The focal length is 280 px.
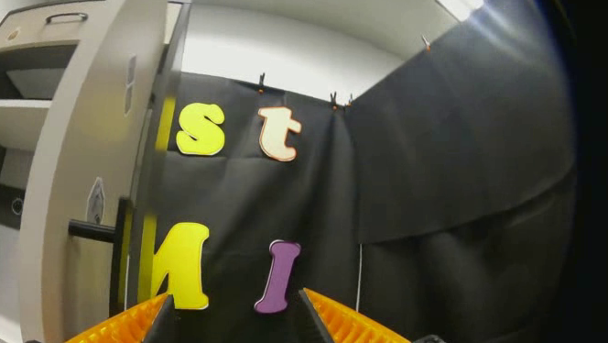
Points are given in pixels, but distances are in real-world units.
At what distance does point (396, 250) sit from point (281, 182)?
457 mm

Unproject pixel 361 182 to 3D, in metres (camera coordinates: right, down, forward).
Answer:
(0.215, 0.043, 1.010)

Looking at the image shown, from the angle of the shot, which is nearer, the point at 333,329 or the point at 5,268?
the point at 333,329

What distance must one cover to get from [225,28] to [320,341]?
1709 mm

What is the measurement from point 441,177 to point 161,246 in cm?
82.1

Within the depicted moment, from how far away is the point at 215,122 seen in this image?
0.870m

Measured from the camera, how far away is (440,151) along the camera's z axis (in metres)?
0.721

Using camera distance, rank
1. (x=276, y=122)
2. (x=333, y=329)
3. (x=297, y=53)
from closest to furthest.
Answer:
(x=333, y=329) → (x=276, y=122) → (x=297, y=53)

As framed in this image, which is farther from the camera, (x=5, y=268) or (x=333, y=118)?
(x=333, y=118)

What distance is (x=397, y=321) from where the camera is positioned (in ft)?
2.305

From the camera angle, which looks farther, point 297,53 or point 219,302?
point 297,53

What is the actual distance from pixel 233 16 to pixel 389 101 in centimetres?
126.4

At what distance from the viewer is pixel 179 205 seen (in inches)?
28.72

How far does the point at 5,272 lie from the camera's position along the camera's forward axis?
356 millimetres

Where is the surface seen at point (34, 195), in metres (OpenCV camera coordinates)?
(-0.133, 0.010, 0.088)

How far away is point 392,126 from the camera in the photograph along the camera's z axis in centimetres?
90.9

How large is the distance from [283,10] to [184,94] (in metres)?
1.388

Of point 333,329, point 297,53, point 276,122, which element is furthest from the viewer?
point 297,53

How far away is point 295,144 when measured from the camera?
3.264 ft

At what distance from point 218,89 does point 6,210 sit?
2.814 feet

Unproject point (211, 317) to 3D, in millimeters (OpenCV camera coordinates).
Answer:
(-245, 486, 674)

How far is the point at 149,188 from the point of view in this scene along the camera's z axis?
35.1 cm

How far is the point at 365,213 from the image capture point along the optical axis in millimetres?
962
